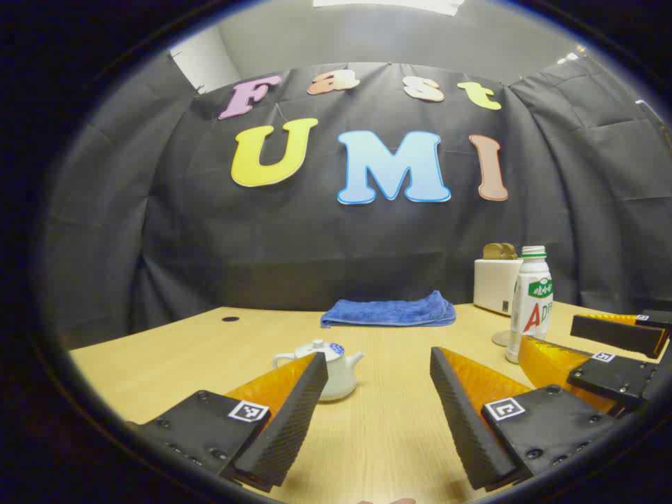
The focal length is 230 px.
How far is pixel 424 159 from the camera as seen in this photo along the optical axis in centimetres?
64.8

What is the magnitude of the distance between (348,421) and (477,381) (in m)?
0.192

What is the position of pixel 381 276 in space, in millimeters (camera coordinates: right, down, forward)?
(132, 80, 636)

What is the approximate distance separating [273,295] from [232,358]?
1.053 ft

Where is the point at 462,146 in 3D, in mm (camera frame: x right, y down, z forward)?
(439, -448, 635)

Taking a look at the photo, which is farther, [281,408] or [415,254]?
[415,254]

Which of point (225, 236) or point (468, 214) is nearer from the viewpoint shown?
point (468, 214)

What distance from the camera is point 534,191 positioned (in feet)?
1.691

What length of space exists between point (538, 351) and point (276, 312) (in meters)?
0.677

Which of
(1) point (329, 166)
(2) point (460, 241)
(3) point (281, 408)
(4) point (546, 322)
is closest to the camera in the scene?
(3) point (281, 408)

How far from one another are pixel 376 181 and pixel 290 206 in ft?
0.921

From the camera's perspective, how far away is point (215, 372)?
29.7 cm

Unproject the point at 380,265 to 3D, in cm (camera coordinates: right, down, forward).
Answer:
(12.8, 4.5, 63.8)

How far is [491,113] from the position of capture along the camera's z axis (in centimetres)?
62.7

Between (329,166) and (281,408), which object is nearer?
(281,408)

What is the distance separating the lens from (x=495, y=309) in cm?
47.2

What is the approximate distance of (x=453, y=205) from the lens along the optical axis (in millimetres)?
625

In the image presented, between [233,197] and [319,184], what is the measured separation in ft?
1.033

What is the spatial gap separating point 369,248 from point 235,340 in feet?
1.517

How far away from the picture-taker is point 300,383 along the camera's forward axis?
9.3cm

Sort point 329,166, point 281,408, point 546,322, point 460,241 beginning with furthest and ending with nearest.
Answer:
1. point 329,166
2. point 460,241
3. point 546,322
4. point 281,408

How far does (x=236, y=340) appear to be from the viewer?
0.458 metres

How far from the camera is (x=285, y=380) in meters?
0.096
